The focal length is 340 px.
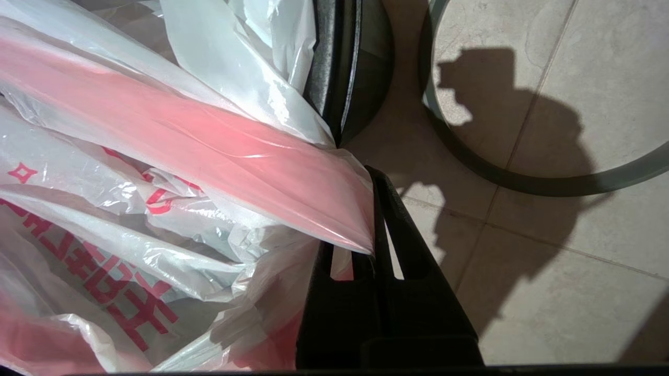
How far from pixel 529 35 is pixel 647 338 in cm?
32.3

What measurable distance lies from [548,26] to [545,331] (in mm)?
312

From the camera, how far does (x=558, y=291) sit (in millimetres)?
353

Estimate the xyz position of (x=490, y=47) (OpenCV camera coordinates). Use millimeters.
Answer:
(144, -131, 309)

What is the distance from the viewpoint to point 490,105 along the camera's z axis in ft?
1.064

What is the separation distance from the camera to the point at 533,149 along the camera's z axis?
32.3 cm

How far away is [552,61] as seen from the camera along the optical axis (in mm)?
297

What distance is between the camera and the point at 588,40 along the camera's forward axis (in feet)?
0.933

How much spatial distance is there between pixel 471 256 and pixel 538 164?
4.70 inches

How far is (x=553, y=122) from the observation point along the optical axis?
0.311 m

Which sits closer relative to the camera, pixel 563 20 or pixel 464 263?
pixel 563 20

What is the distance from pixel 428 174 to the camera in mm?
364

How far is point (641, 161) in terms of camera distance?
0.297 m

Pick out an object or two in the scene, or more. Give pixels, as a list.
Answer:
- hoop (522, 179)
- bin (340, 62)
- pink band (209, 152)

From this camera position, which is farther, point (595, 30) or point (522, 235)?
point (522, 235)

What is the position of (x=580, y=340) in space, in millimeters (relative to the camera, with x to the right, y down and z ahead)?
(265, 164, 359)

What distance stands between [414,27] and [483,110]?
0.344 ft
